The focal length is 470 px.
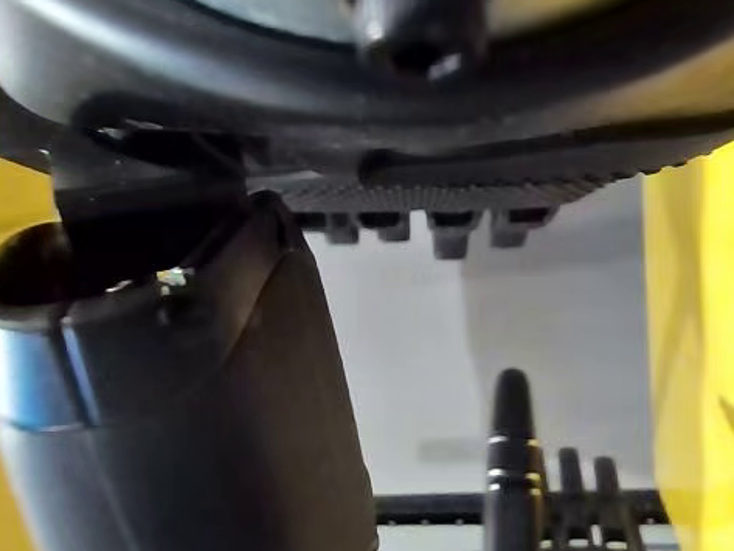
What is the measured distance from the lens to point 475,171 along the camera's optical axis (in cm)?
7.6

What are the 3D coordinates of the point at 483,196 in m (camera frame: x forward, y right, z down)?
(0.084, 0.021, -0.014)

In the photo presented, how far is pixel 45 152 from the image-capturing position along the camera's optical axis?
0.065 m

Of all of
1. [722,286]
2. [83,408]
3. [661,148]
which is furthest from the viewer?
[722,286]

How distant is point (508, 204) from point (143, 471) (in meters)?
0.070

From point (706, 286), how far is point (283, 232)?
1.304 feet

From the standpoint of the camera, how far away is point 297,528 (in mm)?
61

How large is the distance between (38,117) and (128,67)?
0.025 metres

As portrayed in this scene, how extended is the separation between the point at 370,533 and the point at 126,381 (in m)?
0.053

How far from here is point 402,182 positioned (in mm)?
77

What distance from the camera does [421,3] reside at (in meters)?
0.047

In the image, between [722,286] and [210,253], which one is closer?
[210,253]

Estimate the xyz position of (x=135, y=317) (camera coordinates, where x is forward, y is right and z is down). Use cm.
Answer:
(4.5, -2.2, 0.4)

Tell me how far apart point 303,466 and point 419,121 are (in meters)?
0.047

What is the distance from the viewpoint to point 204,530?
0.174 ft

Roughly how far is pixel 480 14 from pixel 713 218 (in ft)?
1.236

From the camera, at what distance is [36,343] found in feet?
0.144

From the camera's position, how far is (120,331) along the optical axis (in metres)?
0.045

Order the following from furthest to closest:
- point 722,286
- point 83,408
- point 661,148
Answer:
1. point 722,286
2. point 661,148
3. point 83,408

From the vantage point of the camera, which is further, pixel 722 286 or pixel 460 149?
pixel 722 286

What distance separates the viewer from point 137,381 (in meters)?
0.047

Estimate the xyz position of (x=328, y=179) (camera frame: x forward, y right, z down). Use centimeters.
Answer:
(7.4, -0.6, -1.5)

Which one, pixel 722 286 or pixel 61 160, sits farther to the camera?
pixel 722 286
